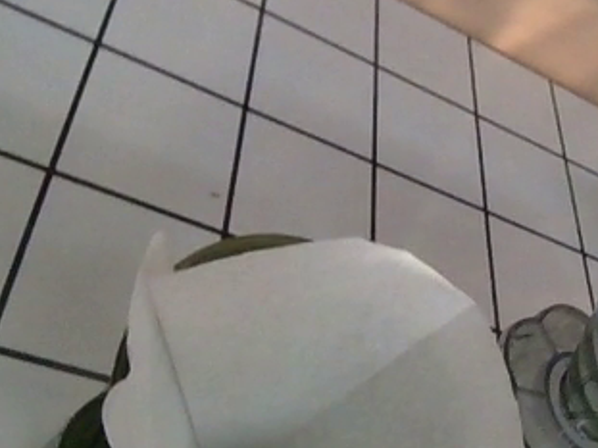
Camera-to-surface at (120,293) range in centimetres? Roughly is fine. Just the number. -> 39
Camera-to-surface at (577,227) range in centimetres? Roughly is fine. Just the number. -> 61
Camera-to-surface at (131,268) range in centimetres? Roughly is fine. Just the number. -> 40
